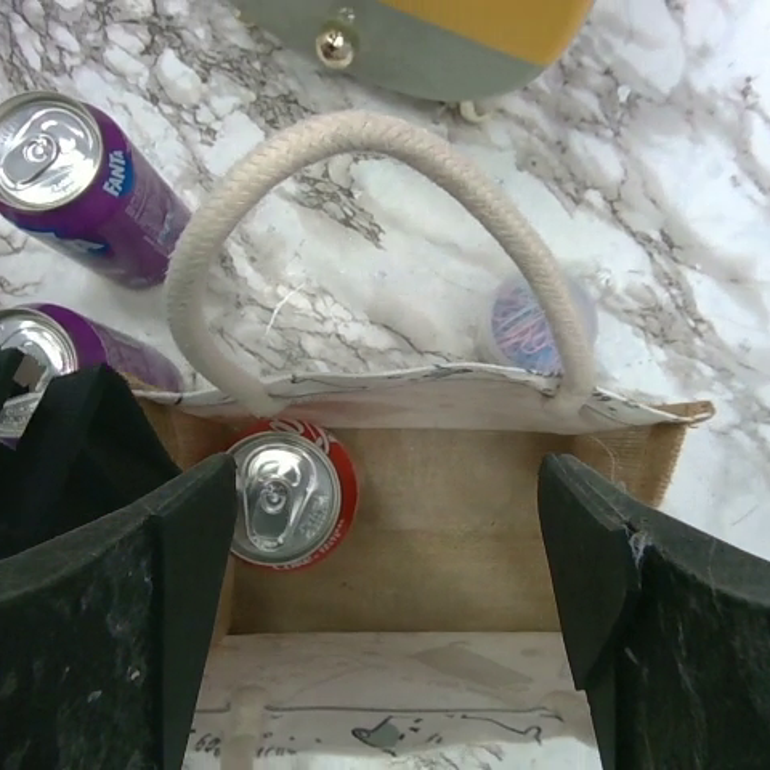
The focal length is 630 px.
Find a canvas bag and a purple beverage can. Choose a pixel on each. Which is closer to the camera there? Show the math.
Canvas bag: pixel (448, 441), depth ≈ 37.3 cm
Purple beverage can: pixel (63, 172), depth ≈ 26.8 cm
Depths: 26.8 < 37.3
Answer: purple beverage can
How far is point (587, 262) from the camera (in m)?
0.390
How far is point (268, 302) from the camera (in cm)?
38.0
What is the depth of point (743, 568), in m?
0.080
